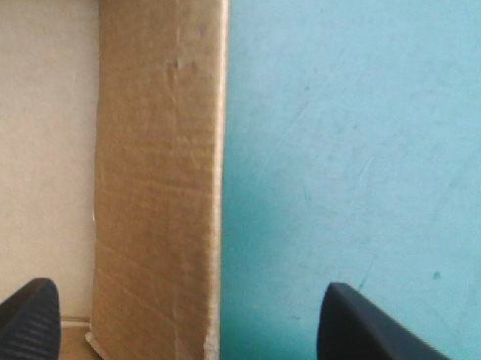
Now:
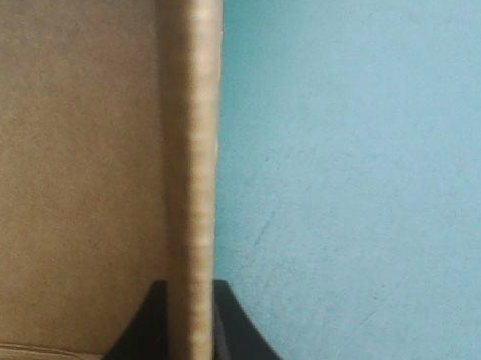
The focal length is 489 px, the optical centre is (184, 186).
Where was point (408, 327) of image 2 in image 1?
[348, 113]
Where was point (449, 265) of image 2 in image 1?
[398, 23]
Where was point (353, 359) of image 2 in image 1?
[286, 163]
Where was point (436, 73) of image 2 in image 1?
out of view
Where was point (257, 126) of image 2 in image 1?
out of view
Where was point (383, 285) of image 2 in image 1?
[316, 67]
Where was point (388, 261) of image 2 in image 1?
[320, 35]
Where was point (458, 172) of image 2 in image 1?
out of view
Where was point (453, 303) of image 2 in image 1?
[404, 72]
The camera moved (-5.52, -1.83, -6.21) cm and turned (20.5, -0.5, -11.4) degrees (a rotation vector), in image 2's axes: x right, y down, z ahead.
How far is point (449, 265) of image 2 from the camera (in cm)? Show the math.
Match in image 1: (398, 23)
Lens distortion: small
With the camera's turn undone = (398, 23) rotated by (-20.5, 0.5, 11.4) degrees = (405, 246)
Disparity in x = 405 − 449 = -44 px
Pixels from centre = 405 − 184 = 221 px
Depth = (focal length × move right − pixels from centre × move ahead) / disparity = (489 × (-5.52) − 221 × (-6.21)) / (-44) = (-2699.28 − (-1372.41)) / (-44) = -1326.87 / (-44) = 30.2 cm
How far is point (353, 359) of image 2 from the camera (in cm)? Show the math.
Match in image 1: (286, 163)
Lens distortion: small
With the camera's turn undone = (286, 163) rotated by (-20.5, 0.5, 11.4) degrees = (281, 365)
Disparity in x = 281 − 353 = -72 px
Pixels from centre = 281 − 184 = 97 px
Depth = (focal length × move right − pixels from centre × move ahead) / disparity = (489 × (-5.52) − 97 × (-6.21)) / (-72) = (-2699.28 − (-602.37)) / (-72) = -2096.91 / (-72) = 29.1 cm
